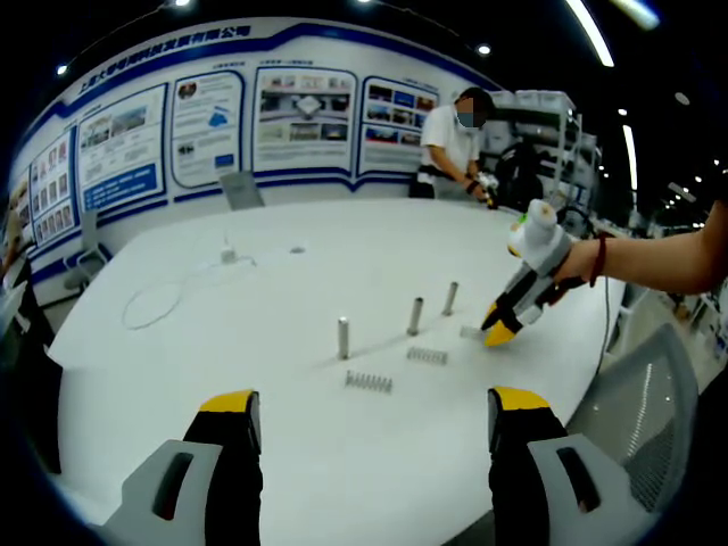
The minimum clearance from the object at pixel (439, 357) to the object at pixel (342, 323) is 7.6 centimetres.
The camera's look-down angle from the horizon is 28°.
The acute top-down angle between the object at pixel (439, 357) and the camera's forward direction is 76°.
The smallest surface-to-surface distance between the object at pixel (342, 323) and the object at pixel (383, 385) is 2.3 centimetres.
